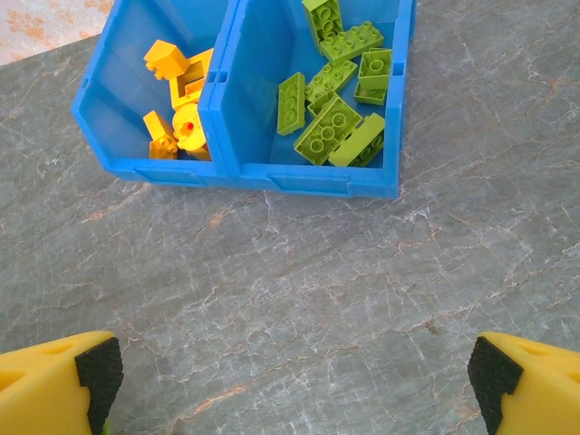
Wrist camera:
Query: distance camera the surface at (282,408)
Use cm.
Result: 30.7cm.
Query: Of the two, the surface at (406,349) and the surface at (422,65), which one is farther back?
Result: The surface at (422,65).
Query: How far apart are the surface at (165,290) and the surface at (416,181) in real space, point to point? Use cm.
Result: 27.9cm.
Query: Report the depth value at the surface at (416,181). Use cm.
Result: 33.8cm.
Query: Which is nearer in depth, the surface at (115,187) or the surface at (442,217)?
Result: The surface at (442,217).
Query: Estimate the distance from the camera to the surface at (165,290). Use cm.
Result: 37.4cm.
